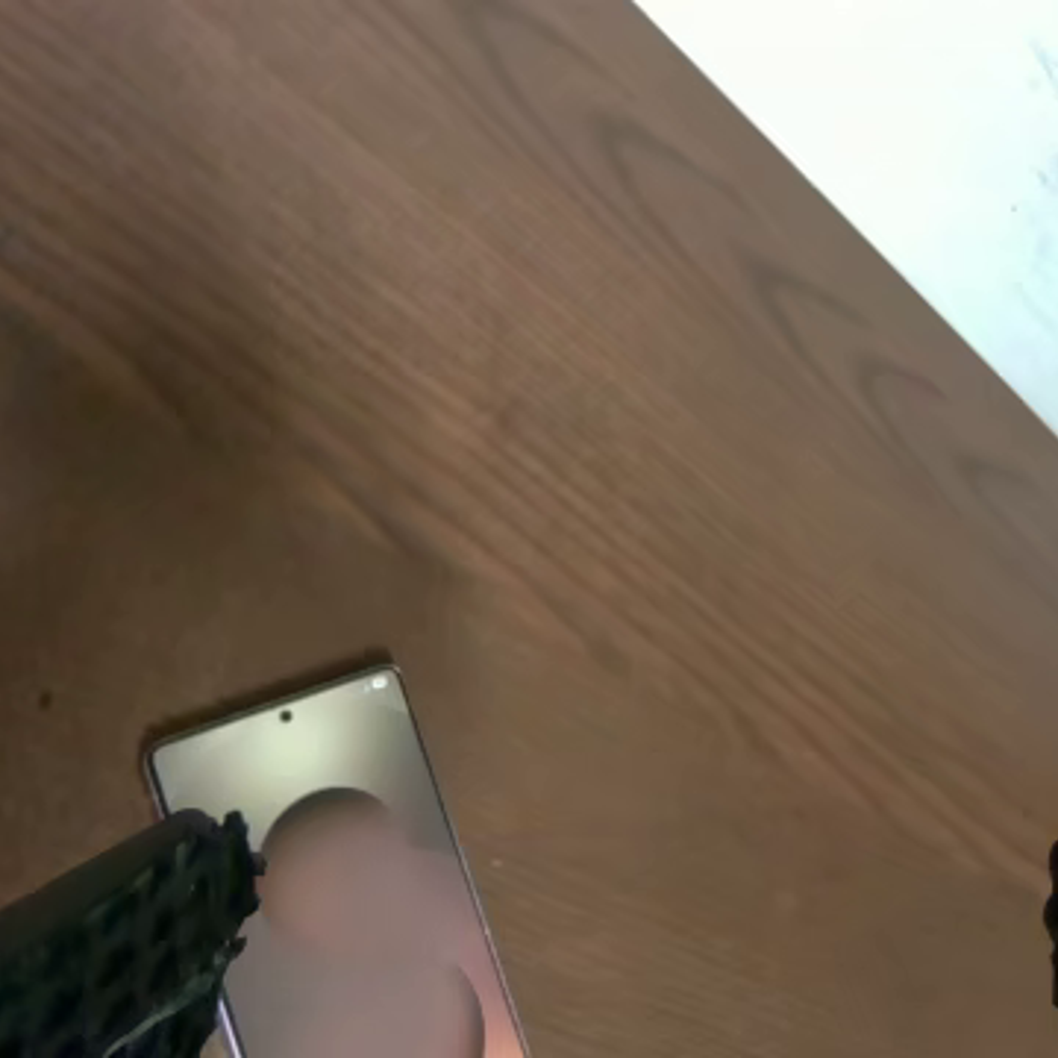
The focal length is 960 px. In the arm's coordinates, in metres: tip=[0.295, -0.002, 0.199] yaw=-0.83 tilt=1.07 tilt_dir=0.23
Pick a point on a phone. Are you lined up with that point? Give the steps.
Phone: pixel (362, 974)
Going straight down, the gripper lands at: (91, 911)
Gap right in the image ≈ 0.071 m
Gap up in the image ≈ -0.014 m
Image right, in the arm's axes = (cos(yaw), sin(yaw)) = (cos(-0.83), sin(-0.83)) = (0.675, -0.738)
Image up, in the arm's axes = (-sin(yaw), cos(yaw)) = (0.738, 0.675)
Move = gap right * image right + gap up * image up = 0.071 * (0.675, -0.738) + (-0.014) * (0.738, 0.675) = (0.038, -0.062) m
Goal = tip + move = (0.295, -0.002) + (0.038, -0.062) = (0.333, -0.064) m
Distance to move = sqrt(0.038^2 + (-0.062)^2) = 0.073 m
Lined up (within 0.02 m)? 0.073 >= 0.02, so no
